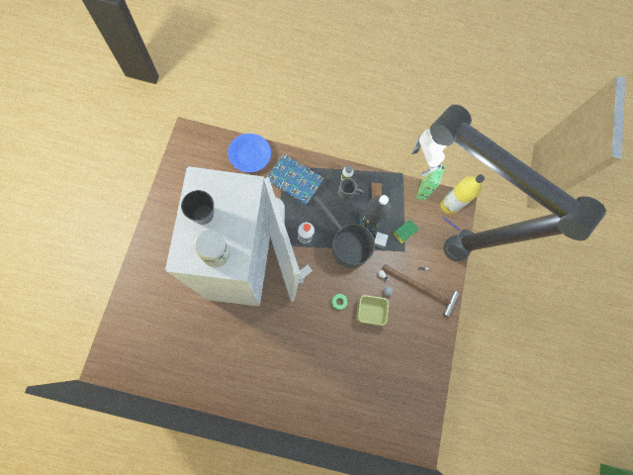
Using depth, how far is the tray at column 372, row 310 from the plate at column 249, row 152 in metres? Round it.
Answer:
0.9 metres
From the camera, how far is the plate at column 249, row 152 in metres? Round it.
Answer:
1.9 metres
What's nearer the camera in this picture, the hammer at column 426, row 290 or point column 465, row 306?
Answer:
the hammer at column 426, row 290
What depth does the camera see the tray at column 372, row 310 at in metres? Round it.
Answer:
1.8 metres
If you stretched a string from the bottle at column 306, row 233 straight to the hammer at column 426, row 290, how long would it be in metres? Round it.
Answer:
0.6 metres
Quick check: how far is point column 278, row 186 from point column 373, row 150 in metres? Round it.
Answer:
1.1 metres
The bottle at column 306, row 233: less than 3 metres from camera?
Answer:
yes
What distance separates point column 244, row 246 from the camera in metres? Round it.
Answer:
1.2 metres
